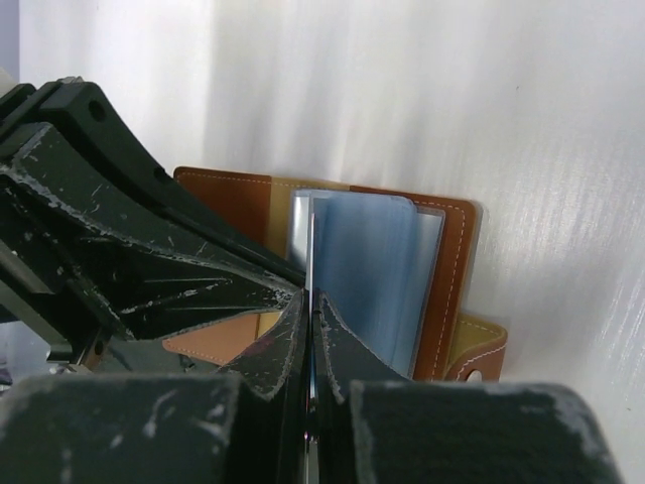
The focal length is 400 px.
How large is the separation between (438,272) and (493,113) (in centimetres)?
6.0

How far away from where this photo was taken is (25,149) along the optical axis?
11.5 centimetres

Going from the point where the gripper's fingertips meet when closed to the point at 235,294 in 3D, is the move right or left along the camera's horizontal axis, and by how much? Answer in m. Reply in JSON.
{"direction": "left", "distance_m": 0.035}

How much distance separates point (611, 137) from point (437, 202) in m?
0.055

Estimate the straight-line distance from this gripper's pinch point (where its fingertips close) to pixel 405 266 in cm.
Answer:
3.9

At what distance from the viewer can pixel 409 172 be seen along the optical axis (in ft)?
0.515

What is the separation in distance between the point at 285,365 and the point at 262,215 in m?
0.126

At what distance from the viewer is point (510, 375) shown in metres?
0.135

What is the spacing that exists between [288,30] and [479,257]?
14.6 centimetres

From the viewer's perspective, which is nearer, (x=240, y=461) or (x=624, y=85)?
(x=240, y=461)

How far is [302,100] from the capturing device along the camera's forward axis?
0.193 meters

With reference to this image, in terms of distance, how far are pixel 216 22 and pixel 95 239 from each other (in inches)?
6.56

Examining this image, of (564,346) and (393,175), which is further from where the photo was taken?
(393,175)

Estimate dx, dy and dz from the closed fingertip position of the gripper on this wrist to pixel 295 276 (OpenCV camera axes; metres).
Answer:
(-0.008, -0.006, 0.028)

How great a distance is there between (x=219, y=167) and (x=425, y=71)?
5.54 inches

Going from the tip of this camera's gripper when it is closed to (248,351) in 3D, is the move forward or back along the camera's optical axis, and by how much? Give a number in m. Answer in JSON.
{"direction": "back", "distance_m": 0.060}

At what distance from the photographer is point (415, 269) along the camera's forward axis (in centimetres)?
15.6

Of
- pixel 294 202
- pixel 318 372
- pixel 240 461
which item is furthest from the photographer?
pixel 294 202

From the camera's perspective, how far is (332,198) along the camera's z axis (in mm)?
172

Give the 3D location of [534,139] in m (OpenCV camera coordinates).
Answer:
(0.068, -0.034, 0.126)

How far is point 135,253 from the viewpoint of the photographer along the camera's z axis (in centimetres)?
15.6

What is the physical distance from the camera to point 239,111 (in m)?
0.228

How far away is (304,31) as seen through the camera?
19.0 centimetres

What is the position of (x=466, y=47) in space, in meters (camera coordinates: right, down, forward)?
(0.051, -0.070, 0.139)

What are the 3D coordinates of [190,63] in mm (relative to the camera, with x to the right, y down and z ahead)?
(-87, -121, 259)

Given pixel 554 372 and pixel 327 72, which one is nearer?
pixel 554 372

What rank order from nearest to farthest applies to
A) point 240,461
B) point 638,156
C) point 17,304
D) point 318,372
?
point 240,461
point 318,372
point 638,156
point 17,304
